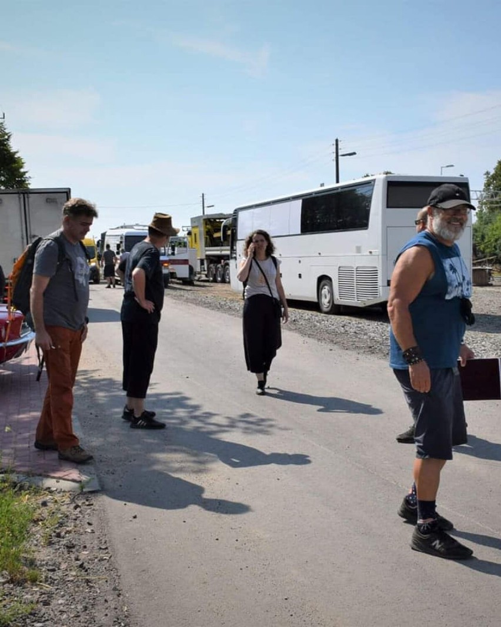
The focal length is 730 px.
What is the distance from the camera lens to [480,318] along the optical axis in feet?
60.4

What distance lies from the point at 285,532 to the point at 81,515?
1.32 metres

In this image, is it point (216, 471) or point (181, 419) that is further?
point (181, 419)

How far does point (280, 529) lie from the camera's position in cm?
446

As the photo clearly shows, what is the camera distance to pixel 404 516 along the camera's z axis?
180 inches

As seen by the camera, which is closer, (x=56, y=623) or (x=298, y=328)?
(x=56, y=623)

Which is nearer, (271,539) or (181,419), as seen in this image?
(271,539)

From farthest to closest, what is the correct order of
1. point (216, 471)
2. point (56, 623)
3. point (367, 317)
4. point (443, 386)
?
point (367, 317) → point (216, 471) → point (443, 386) → point (56, 623)

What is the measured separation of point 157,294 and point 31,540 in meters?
2.96

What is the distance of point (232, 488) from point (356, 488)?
88 cm

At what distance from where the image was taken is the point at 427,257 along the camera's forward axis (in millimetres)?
3971

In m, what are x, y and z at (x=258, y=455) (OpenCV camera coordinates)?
(0.07, 1.17, 6.06)

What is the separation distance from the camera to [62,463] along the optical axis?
224 inches

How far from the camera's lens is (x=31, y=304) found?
5.50 m

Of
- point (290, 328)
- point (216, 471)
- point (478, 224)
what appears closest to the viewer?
point (216, 471)

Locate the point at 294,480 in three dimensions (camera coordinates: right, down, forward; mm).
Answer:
(327, 1228, 5398)

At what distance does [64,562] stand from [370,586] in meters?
1.65

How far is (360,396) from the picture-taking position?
8320mm

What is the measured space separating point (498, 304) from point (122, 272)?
17.5 meters

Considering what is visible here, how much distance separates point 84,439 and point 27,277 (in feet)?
5.36

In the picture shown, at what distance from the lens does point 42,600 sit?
141 inches

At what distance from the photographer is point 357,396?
328 inches

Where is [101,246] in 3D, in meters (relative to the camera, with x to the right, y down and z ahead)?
(-8.71, -3.92, 42.91)
